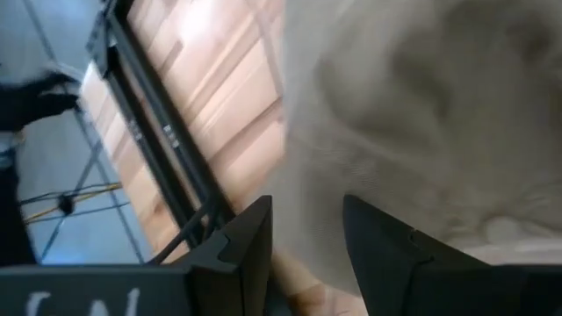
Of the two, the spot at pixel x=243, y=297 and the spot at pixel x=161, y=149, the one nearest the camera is the spot at pixel x=243, y=297.
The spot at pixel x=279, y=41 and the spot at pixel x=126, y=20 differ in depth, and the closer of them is the spot at pixel x=279, y=41.
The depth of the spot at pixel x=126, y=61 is 0.335 m.
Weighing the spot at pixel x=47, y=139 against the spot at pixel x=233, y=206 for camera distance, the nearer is the spot at pixel x=233, y=206.
